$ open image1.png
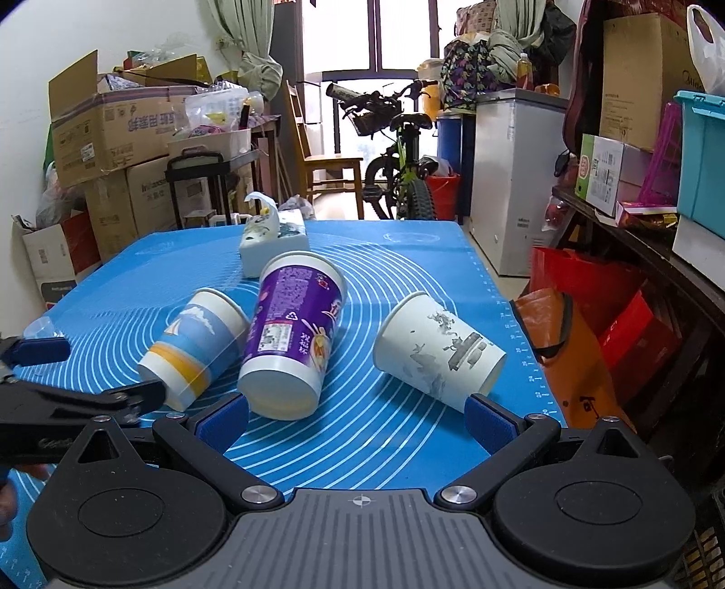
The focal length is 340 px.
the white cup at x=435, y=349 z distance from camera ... 0.213 metres
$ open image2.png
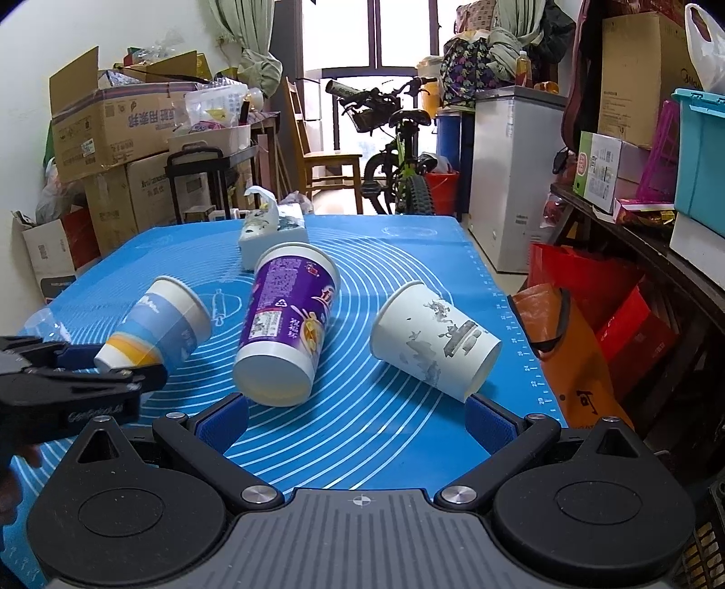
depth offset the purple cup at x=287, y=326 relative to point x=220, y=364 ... -0.053 metres
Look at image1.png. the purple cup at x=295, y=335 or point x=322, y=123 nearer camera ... the purple cup at x=295, y=335
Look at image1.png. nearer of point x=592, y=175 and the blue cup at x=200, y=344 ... the blue cup at x=200, y=344
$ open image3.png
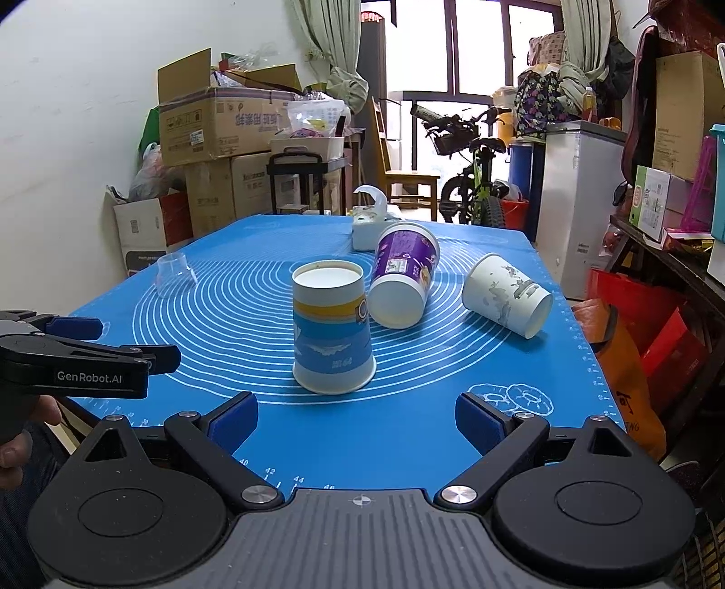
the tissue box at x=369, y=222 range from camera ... 0.519 metres
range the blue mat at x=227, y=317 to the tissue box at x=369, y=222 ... 0.274 metres
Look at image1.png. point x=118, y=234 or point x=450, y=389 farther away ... point x=118, y=234
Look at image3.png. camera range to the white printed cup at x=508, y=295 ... 0.298 metres
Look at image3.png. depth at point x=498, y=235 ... 0.638 metres
